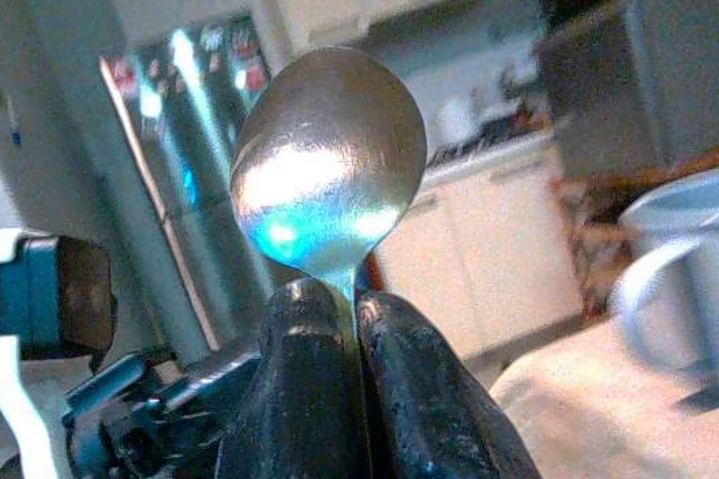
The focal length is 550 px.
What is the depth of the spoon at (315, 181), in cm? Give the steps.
True size ≈ 5.0 cm
Opposite edges: (268, 257), (386, 69)
Apparent size = sqrt((386 - 268)^2 + (257 - 69)^2) = 222 px
Distance = focal length * true size / apparent size = 550 * 5.0 / 222 = 12.4 cm
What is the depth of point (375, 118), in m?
0.12
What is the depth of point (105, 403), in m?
0.16
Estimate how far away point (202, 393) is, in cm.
15.5
